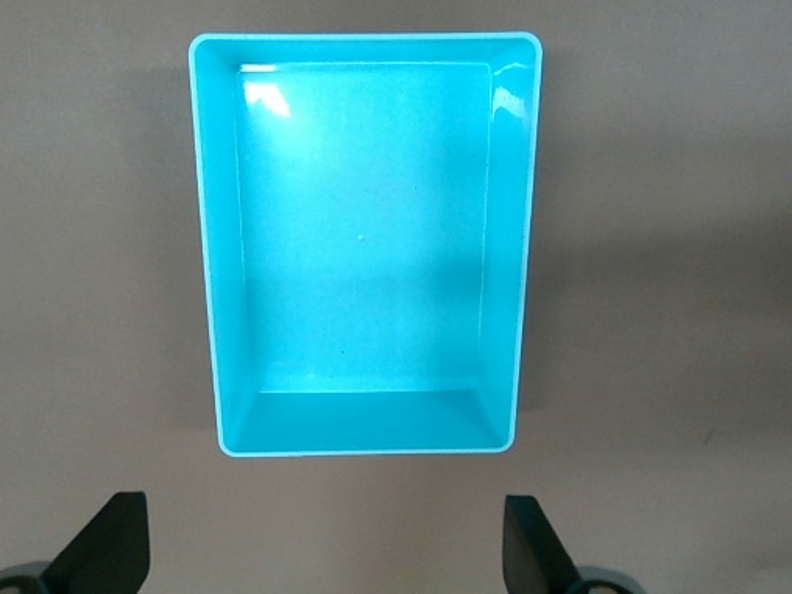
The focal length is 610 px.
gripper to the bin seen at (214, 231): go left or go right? Left
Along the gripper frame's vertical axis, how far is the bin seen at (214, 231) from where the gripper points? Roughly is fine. Up 0.09 metres
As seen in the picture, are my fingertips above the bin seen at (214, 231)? No
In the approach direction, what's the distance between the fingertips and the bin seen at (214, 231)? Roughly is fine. 0.31 metres
